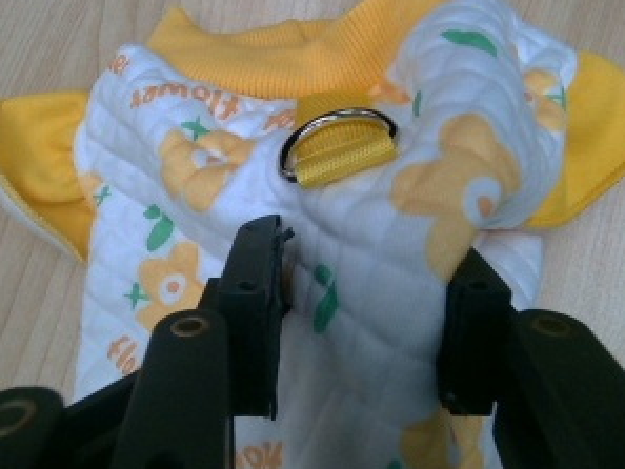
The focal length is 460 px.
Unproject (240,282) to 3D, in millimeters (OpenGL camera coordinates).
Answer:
(-12, -8, -74)

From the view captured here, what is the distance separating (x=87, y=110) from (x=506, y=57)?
129mm

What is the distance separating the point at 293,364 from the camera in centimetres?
8.5

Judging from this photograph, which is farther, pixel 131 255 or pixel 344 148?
pixel 131 255

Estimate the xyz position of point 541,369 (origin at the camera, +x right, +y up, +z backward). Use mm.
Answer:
(30, -18, -61)

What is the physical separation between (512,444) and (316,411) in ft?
0.102

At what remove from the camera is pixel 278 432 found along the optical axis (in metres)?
0.085

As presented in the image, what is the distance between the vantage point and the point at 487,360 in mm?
76

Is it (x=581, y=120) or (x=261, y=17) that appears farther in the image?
(x=261, y=17)

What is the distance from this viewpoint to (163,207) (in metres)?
0.132

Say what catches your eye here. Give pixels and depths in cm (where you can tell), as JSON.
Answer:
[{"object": "garment", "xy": [196, 173], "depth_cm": 11.3}, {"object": "metal D-ring", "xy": [337, 141]}]

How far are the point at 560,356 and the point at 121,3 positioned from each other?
0.187m

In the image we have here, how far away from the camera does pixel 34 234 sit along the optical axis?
6.50 inches

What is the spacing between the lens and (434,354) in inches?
3.01

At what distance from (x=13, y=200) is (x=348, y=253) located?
0.122 metres

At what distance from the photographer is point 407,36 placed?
10.7 cm

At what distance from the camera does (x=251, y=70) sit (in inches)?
5.38

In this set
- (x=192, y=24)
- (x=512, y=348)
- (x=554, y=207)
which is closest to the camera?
(x=512, y=348)
